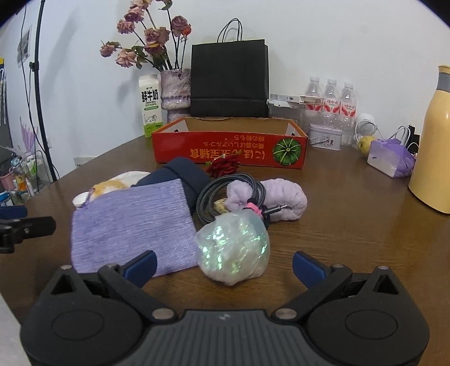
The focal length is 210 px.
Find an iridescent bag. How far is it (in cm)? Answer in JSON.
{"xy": [232, 248], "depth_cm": 15.5}
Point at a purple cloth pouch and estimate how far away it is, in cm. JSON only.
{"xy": [132, 222], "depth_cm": 19.5}
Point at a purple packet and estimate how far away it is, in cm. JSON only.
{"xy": [391, 159], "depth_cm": 38.9}
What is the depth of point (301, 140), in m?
0.38
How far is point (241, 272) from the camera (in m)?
0.16
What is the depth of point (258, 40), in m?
0.48
